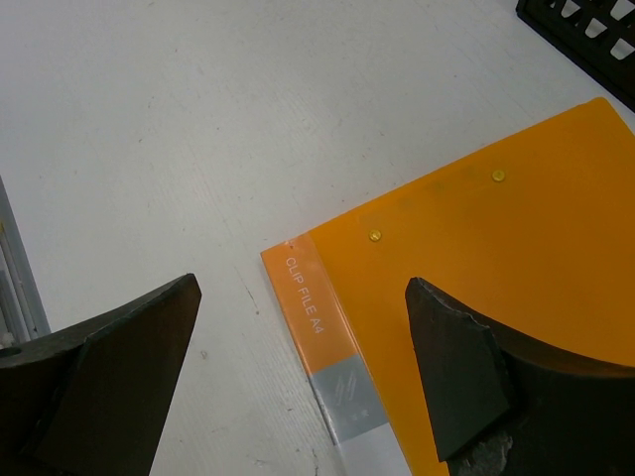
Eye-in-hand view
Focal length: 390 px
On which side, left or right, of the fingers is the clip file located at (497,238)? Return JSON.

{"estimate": "right"}

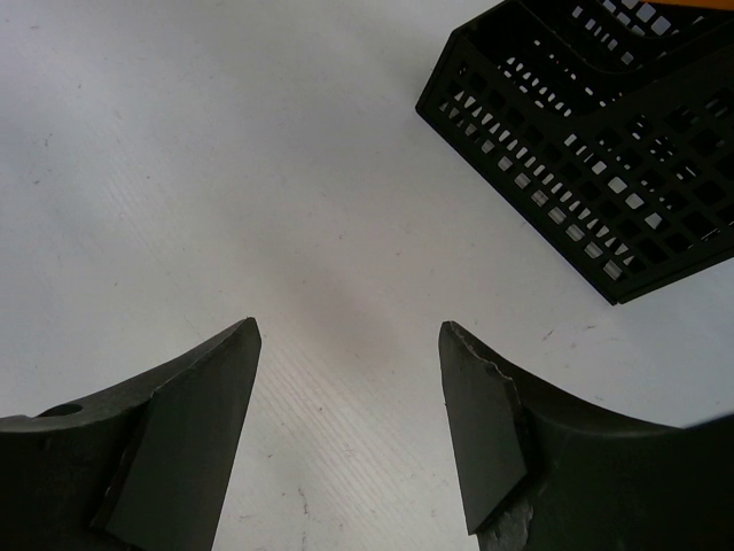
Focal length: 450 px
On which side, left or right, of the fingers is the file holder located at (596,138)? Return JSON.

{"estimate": "right"}

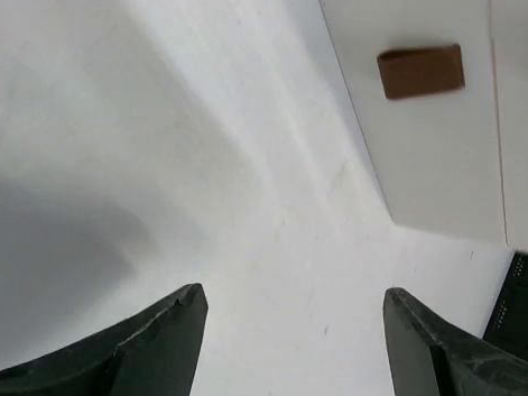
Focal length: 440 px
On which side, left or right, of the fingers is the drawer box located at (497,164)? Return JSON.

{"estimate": "right"}

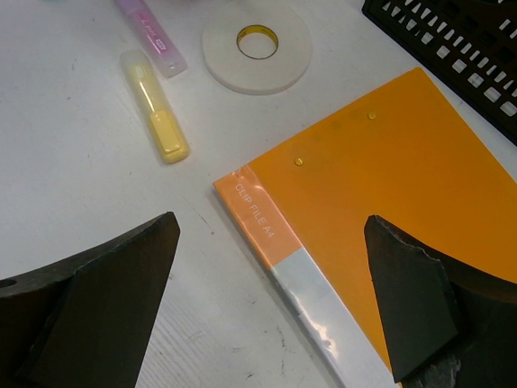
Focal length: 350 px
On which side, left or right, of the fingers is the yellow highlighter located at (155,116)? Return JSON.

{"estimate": "left"}

